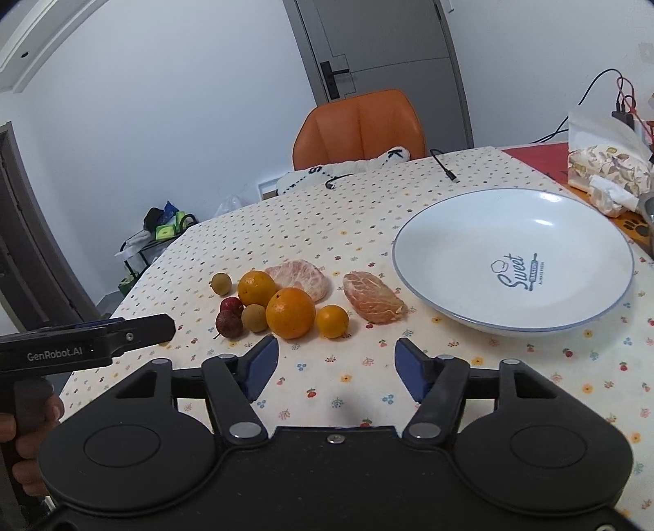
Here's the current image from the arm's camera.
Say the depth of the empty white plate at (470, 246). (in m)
0.277 m
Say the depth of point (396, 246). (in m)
0.251 m
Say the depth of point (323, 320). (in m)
0.235 m
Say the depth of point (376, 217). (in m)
0.407 m
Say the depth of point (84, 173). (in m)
1.684 m
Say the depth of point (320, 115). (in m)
1.023 m
